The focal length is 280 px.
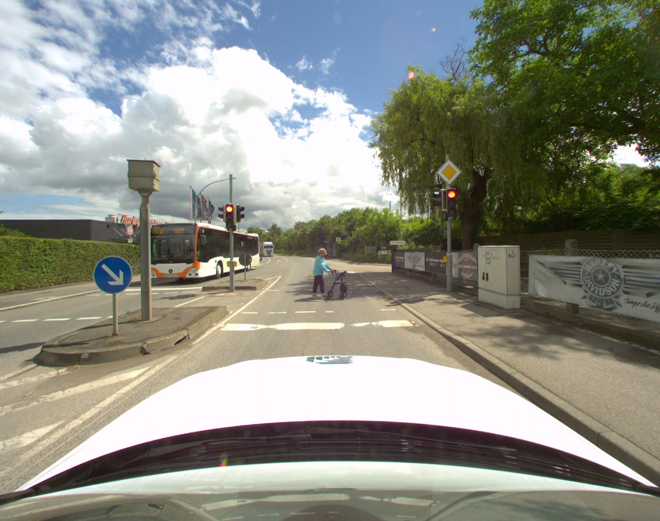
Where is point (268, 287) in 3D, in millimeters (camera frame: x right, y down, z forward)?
(-2474, 1064, 11536)

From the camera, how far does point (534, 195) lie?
14551mm

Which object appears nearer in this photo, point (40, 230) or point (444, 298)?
point (444, 298)

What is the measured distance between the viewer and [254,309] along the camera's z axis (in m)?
7.32

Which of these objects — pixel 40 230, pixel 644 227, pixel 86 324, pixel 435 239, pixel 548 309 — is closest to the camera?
pixel 548 309

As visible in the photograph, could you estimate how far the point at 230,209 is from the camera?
1011cm

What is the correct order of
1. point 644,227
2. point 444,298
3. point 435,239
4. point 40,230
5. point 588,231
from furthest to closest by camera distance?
point 435,239
point 40,230
point 588,231
point 644,227
point 444,298

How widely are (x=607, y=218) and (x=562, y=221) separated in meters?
2.53

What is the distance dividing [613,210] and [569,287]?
12.4m

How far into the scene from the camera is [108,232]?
26697 mm

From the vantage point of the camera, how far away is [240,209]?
1031cm

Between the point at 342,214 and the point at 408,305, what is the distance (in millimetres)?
44713

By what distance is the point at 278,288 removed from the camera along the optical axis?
435 inches

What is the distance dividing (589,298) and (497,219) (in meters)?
17.1

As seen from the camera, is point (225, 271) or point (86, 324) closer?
point (86, 324)

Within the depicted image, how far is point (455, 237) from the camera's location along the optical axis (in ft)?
70.6

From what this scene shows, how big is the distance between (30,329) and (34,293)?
7.07 metres

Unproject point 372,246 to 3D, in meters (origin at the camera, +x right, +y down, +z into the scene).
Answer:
(5.30, -1.74, 36.04)

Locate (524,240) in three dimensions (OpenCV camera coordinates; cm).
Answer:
(1192, -121, 1761)

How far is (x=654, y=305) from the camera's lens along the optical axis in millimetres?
3781

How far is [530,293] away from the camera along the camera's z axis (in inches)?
236

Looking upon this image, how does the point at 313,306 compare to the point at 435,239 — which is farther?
the point at 435,239

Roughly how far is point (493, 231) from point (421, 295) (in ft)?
53.1
